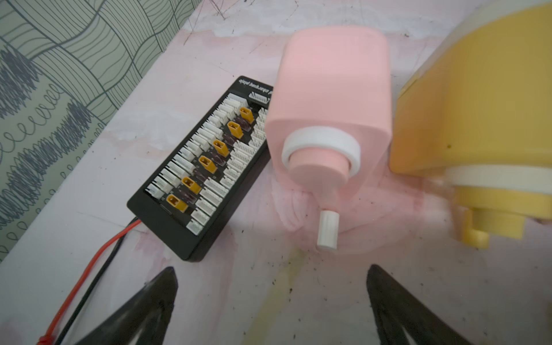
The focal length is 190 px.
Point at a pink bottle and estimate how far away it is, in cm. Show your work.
Position in the image: (331, 98)
Edge pixels: (266, 137), (391, 137)
Size in the image = 391 - 266 = 125 px
True size ≈ 5.1 cm
Distance from the camera = focal length * true size / size in the image = 190 * 5.1 / 125 = 7.8 cm
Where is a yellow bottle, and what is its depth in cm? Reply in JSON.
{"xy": [477, 120], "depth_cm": 7.1}
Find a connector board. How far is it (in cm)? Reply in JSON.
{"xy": [191, 167], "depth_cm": 14.7}
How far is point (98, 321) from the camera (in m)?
0.12
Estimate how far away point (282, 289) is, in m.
0.12
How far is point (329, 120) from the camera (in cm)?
7.6
